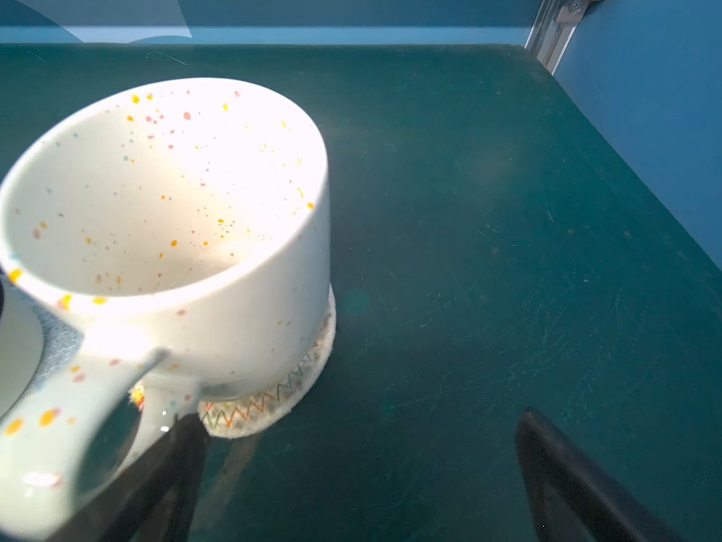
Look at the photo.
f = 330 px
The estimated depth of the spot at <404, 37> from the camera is 14 in.
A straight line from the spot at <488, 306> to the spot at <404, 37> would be 13 in long.
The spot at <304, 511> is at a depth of 5 in.
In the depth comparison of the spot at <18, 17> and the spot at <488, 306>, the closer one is the spot at <488, 306>.
